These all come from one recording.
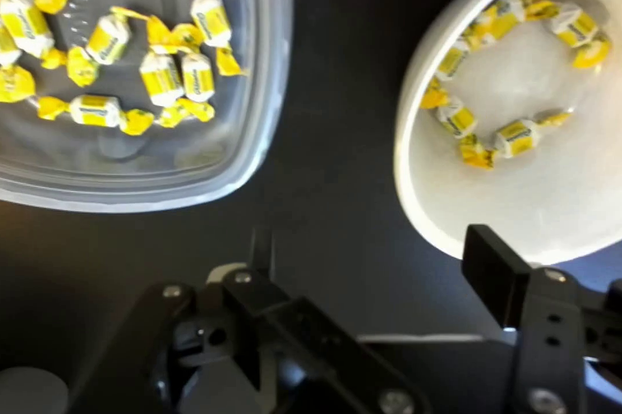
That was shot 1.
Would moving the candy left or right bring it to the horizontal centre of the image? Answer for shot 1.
left
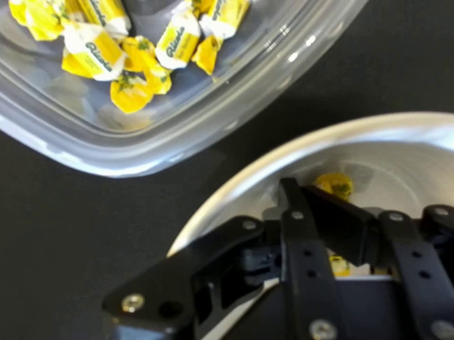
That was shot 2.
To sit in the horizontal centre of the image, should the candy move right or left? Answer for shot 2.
right
